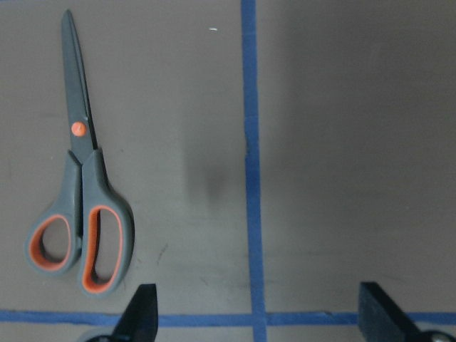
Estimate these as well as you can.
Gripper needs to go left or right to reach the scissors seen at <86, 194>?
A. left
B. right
A. left
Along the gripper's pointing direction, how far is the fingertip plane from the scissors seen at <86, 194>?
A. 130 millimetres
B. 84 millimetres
B. 84 millimetres
